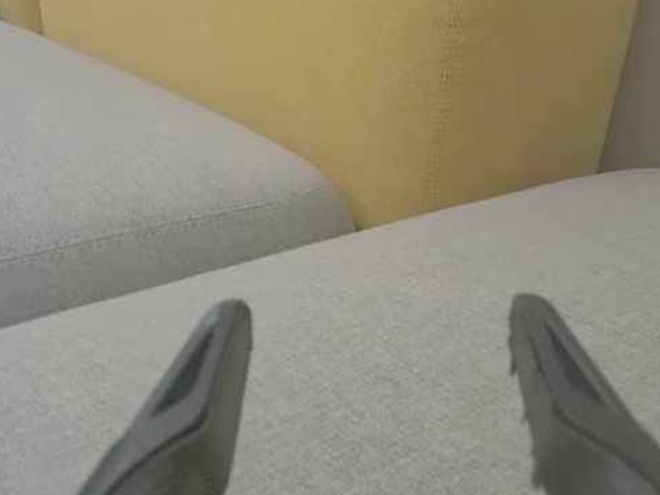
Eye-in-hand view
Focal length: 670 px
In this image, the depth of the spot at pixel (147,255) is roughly 0.497 metres.
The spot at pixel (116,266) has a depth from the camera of 0.484 metres.
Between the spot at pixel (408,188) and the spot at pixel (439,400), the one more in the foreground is the spot at pixel (439,400).
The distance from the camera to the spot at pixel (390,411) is 0.237 metres.
